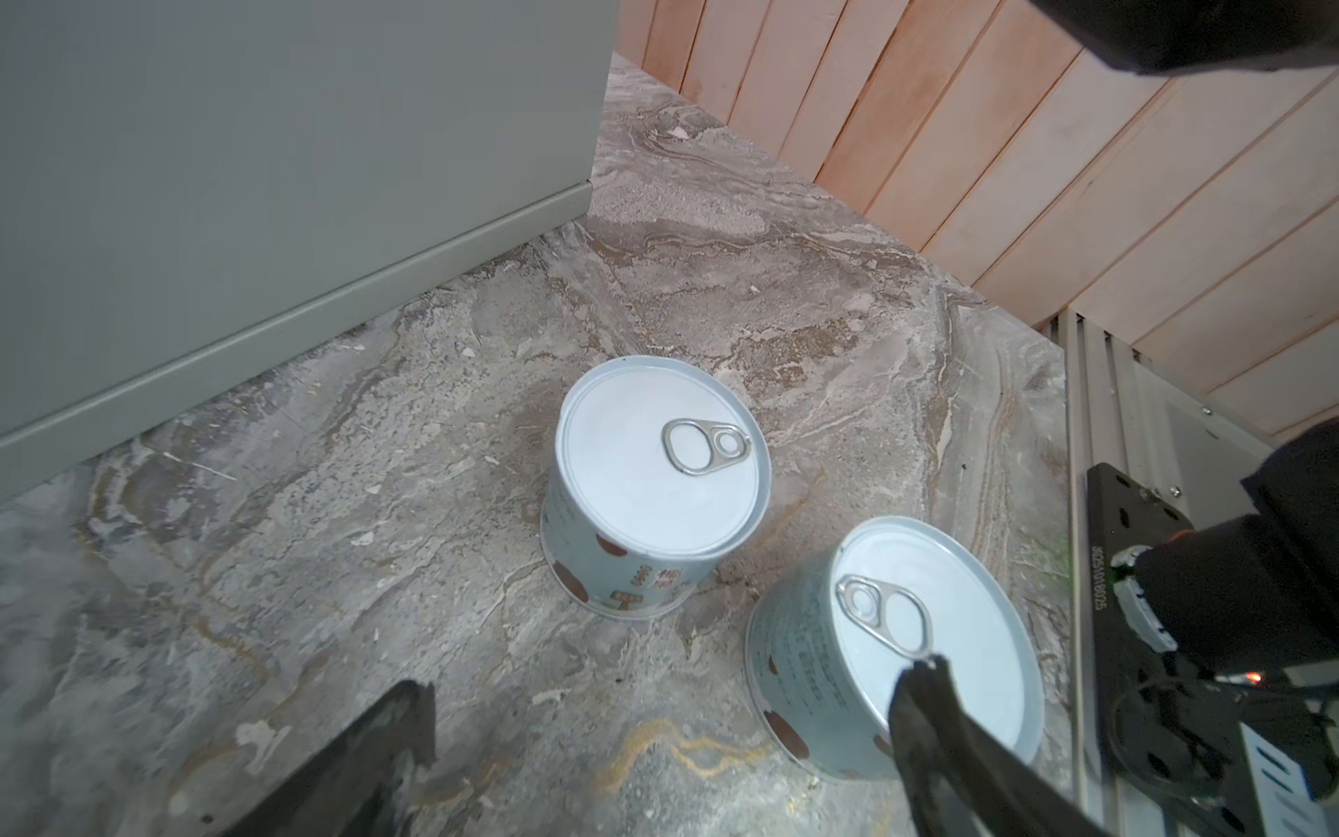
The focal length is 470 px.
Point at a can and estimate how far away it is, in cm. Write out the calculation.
Pixel: (657, 495)
Opposite edges: (550, 471), (765, 511)
Size in pixels = √((765 − 550)² + (511 − 471)²) = 219 px
Real size ≈ 7.0 cm
Depth = focal length × real size / size in pixels = 470 × 7.0 / 219 = 15.0 cm
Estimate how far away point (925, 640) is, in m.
0.149
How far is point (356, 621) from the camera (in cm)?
15.9
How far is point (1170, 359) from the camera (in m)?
0.451
